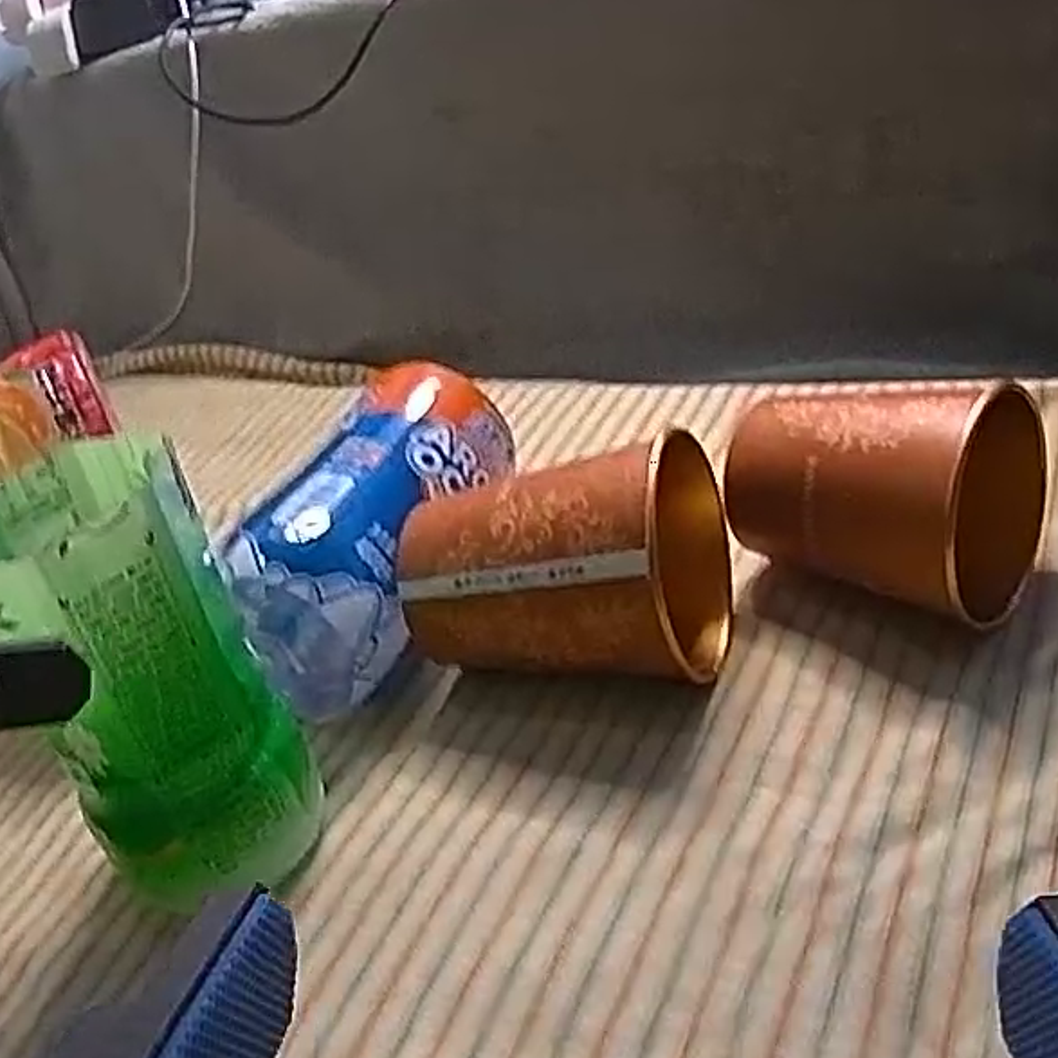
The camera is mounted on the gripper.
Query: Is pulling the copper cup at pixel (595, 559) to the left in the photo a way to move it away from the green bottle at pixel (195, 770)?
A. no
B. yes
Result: A
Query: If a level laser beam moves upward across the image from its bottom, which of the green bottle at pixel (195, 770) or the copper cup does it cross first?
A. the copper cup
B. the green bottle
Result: B
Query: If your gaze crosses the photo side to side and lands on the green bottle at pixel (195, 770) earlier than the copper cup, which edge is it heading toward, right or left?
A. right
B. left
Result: A
